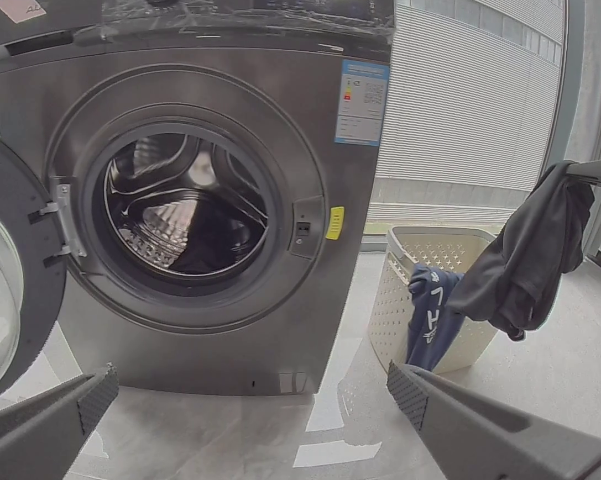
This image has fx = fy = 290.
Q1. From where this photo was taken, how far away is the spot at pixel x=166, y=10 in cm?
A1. 25.4 cm

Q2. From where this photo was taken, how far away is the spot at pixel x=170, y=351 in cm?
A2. 53.1 cm

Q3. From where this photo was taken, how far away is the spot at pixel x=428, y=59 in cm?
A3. 108.5 cm

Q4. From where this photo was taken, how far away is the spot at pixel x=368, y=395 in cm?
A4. 70.6 cm

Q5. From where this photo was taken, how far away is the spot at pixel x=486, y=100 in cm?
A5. 122.7 cm

